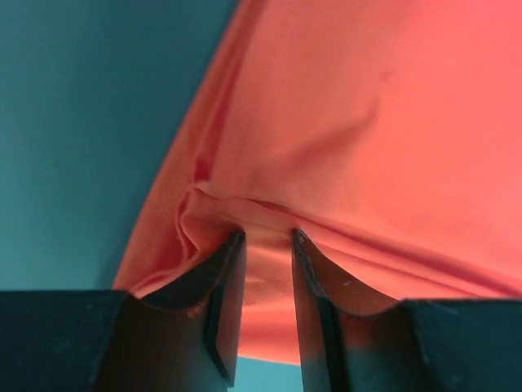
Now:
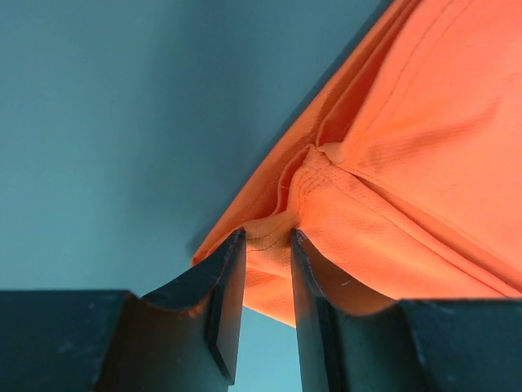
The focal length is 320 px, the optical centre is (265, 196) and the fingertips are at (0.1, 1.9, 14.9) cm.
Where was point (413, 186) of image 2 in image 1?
[312, 200]
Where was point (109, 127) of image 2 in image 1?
out of view
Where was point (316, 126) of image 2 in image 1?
[190, 160]
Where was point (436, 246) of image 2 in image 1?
[354, 249]
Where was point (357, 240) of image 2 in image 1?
[271, 257]
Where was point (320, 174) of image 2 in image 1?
[207, 209]
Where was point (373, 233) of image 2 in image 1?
[284, 248]
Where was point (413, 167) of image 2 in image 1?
[304, 181]
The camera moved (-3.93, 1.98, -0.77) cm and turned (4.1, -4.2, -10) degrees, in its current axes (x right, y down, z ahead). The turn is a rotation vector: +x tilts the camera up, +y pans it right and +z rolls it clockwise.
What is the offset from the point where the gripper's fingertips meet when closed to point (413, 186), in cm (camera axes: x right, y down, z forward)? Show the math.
Match in image 1: (312, 200)
Lens distortion: small
With the camera's turn undone = (312, 200) rotated by (-4.1, 4.2, 10) degrees = (333, 233)
Disparity in x = 333 − 413 = -80 px
Pixels from centre = 333 − 265 = 68 px
Depth = (focal length × move right − pixels from centre × move ahead) ÷ disparity = (320 × (-3.93) − 68 × (-0.77)) ÷ (-80) = (-1257.6 − (-52.36)) ÷ (-80) = -1205.24 ÷ (-80) = 15.1 cm
Right of the camera = (x − centre x) × depth ÷ focal length = (413 − 265) × 15.1 ÷ 320 = 7.0 cm
Down from the camera = (y − centre y) × depth ÷ focal length = (186 − 196) × 15.1 ÷ 320 = -0.5 cm
From the fingertips = (right, down, depth) − fingertips = (7.0, -0.5, 15.1) − (0.1, 1.9, 14.9) = (6.9, -2.4, 0.2) cm
Between the fingers? no
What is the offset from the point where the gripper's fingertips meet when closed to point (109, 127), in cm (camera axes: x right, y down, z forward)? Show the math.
Match in image 1: out of view, so can't triangulate
Depth by eye ≈ 13.3 cm
Right of the camera = (x − centre x) × depth ÷ focal length = (109 − 265) × 13.3 ÷ 320 = -6.5 cm
Down from the camera = (y − centre y) × depth ÷ focal length = (127 − 196) × 13.3 ÷ 320 = -2.9 cm
From the fingertips = (right, down, depth) − fingertips = (-6.5, -2.9, 13.3) − (0.1, 1.9, 14.9) = (-6.6, -4.8, -1.6) cm
Between the fingers? no
